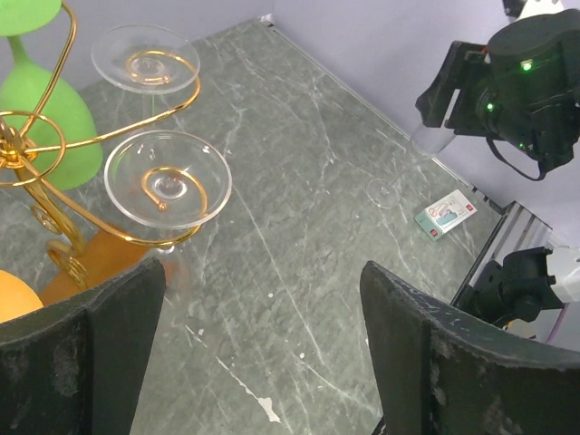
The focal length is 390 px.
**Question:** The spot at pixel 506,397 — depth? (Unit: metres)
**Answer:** 0.056

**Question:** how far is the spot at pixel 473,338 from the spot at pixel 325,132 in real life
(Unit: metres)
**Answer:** 0.727

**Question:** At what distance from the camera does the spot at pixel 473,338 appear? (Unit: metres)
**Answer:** 0.077

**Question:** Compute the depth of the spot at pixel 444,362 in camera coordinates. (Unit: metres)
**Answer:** 0.075

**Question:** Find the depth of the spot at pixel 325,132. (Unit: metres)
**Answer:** 0.777

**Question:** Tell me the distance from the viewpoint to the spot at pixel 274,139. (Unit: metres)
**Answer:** 0.730

